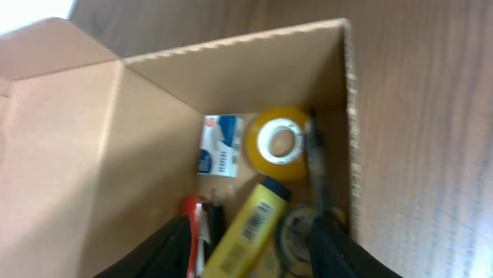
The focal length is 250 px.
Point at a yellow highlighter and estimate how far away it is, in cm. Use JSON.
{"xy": [236, 252], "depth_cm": 15.0}
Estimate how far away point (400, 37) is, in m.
0.19
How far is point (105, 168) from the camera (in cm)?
14.6
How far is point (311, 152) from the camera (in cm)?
17.8
